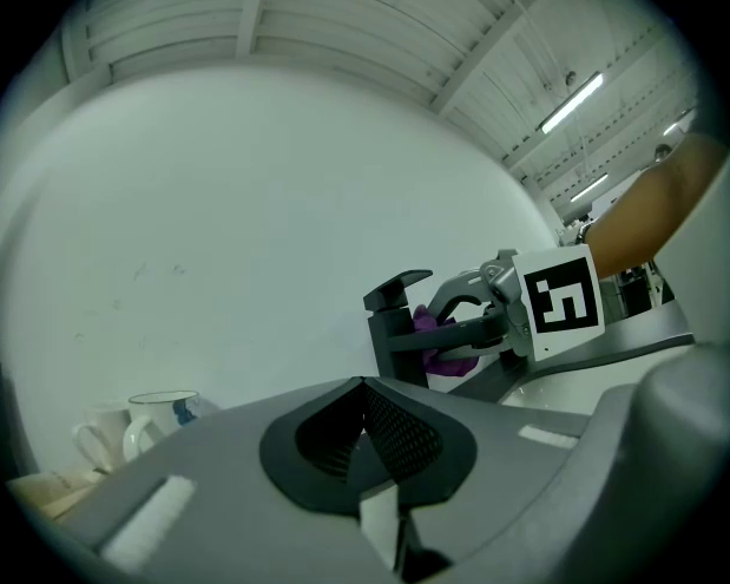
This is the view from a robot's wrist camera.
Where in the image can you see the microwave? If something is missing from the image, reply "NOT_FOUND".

NOT_FOUND

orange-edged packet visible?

no

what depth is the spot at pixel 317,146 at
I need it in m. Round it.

~0.36 m

